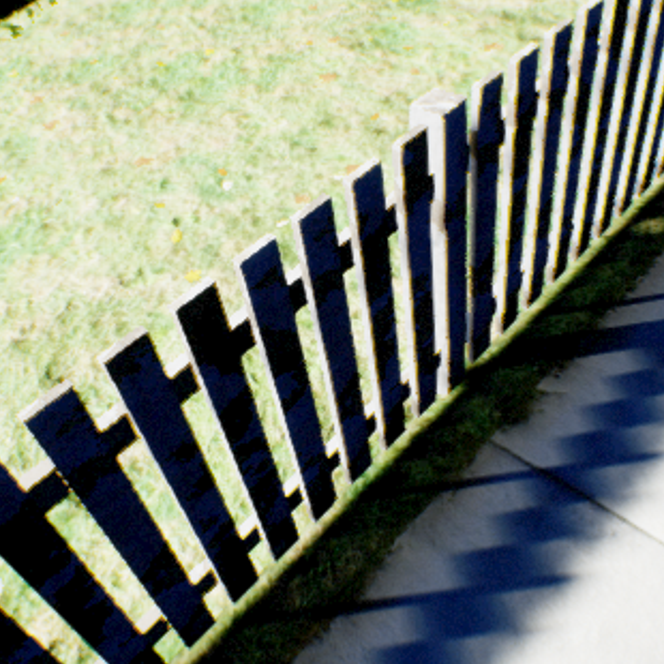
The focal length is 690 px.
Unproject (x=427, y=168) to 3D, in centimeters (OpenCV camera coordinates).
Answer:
(27, -48, 200)

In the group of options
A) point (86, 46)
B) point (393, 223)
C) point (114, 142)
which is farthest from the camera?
point (86, 46)

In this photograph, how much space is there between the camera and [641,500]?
2377 mm

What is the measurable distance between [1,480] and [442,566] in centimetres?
146

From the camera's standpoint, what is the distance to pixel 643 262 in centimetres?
313

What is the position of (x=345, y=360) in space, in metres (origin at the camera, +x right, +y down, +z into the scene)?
(0.04, 0.09, 2.15)

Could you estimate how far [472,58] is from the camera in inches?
192

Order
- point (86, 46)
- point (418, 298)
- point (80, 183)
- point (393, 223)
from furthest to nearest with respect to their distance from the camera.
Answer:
point (86, 46), point (80, 183), point (418, 298), point (393, 223)

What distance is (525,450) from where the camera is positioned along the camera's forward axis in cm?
255

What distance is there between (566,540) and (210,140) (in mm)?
3426

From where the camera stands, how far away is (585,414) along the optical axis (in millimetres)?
2631

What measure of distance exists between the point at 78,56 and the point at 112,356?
550 centimetres

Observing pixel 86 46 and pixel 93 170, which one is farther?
pixel 86 46

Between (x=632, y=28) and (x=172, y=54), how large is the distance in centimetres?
417

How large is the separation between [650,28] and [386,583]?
2331mm

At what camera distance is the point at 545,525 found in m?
2.35

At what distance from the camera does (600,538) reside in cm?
230

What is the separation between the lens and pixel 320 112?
15.3 feet

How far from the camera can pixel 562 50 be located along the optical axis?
226 centimetres

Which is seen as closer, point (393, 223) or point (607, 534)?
point (393, 223)

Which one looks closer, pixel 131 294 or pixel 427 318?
pixel 427 318

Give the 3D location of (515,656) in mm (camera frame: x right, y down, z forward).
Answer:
(528, 946, 2091)

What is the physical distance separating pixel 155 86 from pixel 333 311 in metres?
4.09
